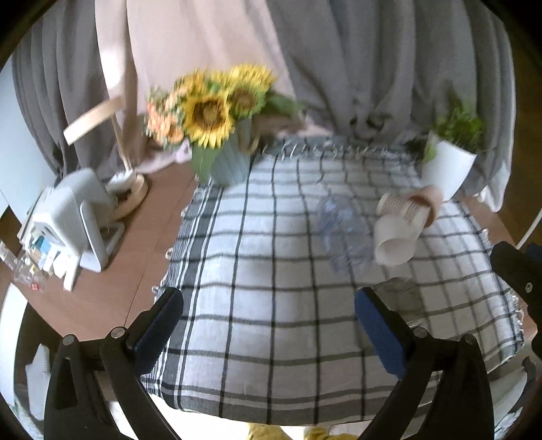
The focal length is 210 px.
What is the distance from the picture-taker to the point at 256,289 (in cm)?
29.4

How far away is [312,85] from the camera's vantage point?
452 millimetres

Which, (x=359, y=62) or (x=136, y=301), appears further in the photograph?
(x=359, y=62)

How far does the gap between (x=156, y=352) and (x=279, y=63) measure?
1.974 feet

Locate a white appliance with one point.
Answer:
[74,216]

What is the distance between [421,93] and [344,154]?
321 mm

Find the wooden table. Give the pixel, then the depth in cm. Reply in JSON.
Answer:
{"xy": [112, 290], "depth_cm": 30.2}

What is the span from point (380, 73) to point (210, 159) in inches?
18.49

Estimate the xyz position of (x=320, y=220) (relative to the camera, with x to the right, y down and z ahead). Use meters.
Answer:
(0.080, -0.015, 0.314)

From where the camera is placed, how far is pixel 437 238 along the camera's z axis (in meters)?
0.317

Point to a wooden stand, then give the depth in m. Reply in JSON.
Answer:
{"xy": [134, 189], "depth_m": 0.467}

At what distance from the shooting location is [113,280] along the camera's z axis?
0.319m

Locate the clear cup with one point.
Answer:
[340,232]

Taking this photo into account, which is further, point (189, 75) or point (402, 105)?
point (402, 105)

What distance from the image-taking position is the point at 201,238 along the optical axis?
1.205 ft

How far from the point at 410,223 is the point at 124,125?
774 mm

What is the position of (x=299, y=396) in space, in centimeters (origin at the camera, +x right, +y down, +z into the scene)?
(3.6, 19.9, 18.7)

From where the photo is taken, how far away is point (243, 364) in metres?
0.222

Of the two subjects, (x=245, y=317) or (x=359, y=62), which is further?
(x=359, y=62)

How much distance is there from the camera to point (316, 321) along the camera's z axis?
0.834 ft

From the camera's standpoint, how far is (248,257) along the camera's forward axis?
1.092 feet
